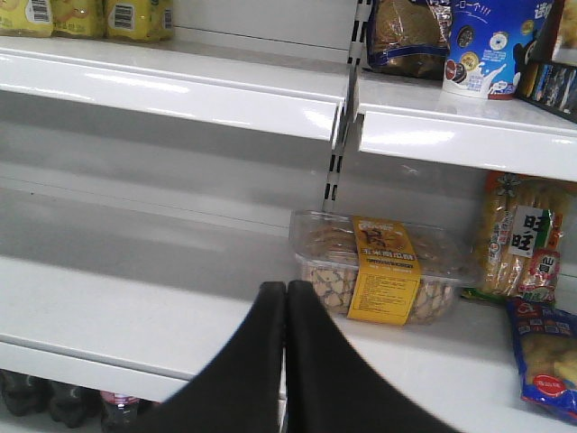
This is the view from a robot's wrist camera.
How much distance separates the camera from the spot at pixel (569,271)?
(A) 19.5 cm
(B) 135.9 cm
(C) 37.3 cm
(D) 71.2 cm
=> (D) 71.2 cm
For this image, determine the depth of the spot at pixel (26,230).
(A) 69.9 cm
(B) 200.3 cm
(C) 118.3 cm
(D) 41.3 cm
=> (A) 69.9 cm
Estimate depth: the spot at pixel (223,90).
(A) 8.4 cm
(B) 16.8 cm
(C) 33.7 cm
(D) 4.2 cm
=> (C) 33.7 cm
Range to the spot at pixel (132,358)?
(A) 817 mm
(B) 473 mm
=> (B) 473 mm
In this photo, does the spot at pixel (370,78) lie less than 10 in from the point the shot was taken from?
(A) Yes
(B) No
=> (B) No
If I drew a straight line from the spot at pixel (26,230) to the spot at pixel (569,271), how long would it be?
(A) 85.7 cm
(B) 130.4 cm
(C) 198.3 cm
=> (A) 85.7 cm
